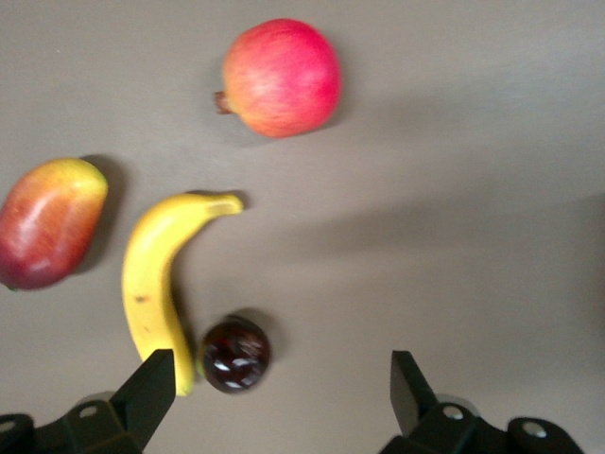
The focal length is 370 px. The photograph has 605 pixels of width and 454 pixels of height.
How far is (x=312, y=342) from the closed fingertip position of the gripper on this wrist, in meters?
0.178

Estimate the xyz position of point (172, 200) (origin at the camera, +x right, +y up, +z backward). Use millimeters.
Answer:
(-103, 23, -283)

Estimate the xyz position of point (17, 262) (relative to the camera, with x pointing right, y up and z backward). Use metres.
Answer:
(-0.214, -0.023, -0.270)

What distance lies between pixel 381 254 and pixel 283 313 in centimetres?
10.2

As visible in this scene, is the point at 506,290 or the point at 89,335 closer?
the point at 506,290

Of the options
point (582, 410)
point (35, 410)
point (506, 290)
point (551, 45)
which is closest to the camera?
point (551, 45)

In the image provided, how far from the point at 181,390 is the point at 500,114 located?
35.1 centimetres

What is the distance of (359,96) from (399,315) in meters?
0.190

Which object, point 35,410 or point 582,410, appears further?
point 35,410

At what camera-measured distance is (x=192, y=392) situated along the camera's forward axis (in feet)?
1.169

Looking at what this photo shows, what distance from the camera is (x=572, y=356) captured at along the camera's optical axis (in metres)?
0.329

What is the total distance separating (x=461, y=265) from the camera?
31.3cm

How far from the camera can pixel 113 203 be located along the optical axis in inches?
12.34

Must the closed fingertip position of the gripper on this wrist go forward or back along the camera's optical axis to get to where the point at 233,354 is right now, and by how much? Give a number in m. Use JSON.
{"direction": "forward", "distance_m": 0.125}

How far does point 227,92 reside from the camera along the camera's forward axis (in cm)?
23.9

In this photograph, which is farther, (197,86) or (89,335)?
(89,335)

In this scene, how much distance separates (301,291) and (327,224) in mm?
65

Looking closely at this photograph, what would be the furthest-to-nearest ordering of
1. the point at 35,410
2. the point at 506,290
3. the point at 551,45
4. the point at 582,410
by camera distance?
the point at 35,410 > the point at 582,410 > the point at 506,290 > the point at 551,45

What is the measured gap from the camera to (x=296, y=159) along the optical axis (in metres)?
0.298

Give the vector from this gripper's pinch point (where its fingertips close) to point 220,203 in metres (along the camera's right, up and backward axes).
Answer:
(-0.055, 0.083, -0.120)

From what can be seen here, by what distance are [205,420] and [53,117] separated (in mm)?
309

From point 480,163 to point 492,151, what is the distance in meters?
0.013

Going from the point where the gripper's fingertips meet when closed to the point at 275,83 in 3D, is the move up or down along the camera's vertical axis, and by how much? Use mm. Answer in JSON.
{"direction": "up", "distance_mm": 150}

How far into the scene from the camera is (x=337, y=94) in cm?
24.0

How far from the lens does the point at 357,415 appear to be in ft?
1.162

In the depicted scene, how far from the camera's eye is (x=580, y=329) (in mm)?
323

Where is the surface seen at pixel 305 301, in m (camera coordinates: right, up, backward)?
(0.000, -0.062, -0.327)
